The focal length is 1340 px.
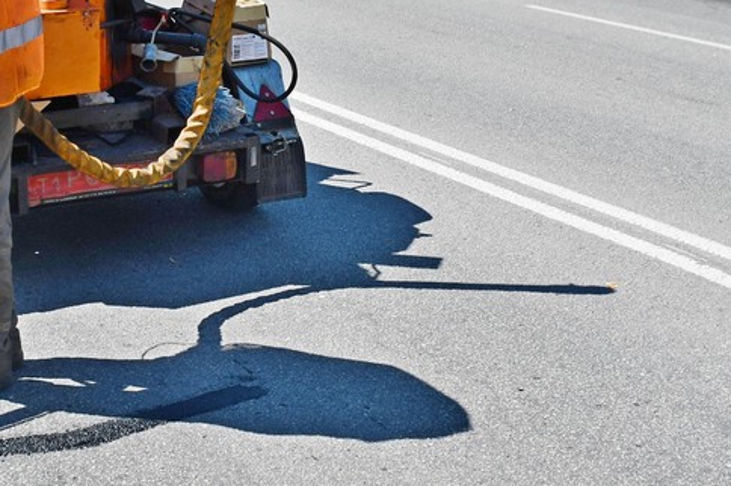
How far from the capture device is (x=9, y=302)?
13.9 feet

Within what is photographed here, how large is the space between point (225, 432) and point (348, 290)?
1244 millimetres

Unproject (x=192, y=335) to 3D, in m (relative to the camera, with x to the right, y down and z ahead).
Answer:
(-0.62, 0.33, 4.75)

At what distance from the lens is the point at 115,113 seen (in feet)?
17.4

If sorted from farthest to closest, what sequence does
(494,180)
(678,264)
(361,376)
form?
(494,180) → (678,264) → (361,376)

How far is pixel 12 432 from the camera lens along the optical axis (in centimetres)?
404

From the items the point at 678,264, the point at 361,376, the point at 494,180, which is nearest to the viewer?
the point at 361,376

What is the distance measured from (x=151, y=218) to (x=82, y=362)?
1.48 metres

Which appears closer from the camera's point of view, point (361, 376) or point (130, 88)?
point (361, 376)

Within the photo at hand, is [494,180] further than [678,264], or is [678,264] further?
[494,180]

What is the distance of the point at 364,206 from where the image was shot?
6.20m

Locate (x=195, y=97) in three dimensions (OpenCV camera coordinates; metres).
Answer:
(-0.70, -0.60, 5.48)

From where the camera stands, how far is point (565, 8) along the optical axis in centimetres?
1198

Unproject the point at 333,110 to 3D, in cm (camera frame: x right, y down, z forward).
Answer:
(-20, -79, 796)

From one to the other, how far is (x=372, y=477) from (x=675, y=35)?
7.68 meters

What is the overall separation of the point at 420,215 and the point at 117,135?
1.47 metres

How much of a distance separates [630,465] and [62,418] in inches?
66.9

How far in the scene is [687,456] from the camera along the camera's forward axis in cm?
399

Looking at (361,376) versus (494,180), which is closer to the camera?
(361,376)

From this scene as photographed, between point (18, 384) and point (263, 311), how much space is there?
0.99 meters

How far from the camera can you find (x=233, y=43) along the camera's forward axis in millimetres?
5692

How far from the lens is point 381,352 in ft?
15.2

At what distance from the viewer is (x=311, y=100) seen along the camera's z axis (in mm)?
8206
